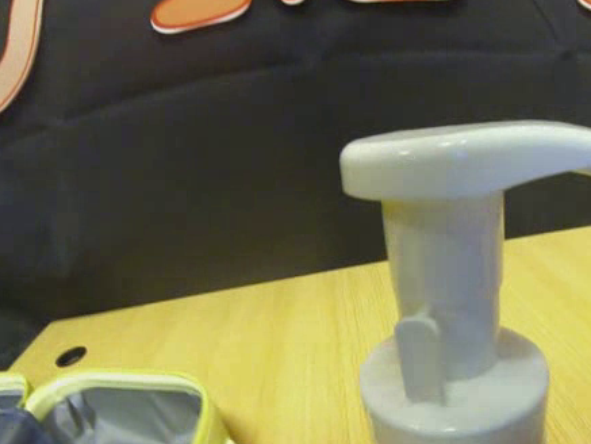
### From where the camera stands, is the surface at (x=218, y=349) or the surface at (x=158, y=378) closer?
surface at (x=158, y=378)

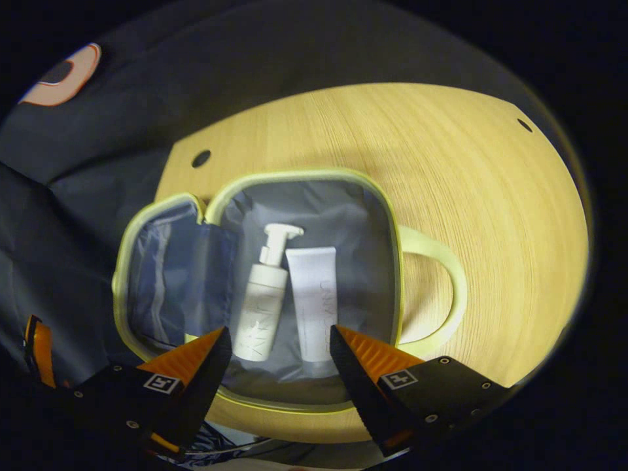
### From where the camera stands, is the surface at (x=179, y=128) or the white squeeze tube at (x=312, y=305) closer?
white squeeze tube at (x=312, y=305)

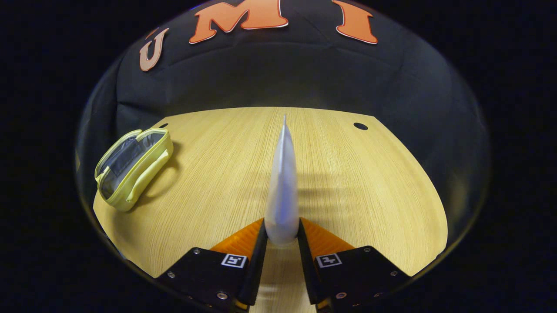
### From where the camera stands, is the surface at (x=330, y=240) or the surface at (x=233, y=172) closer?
surface at (x=330, y=240)

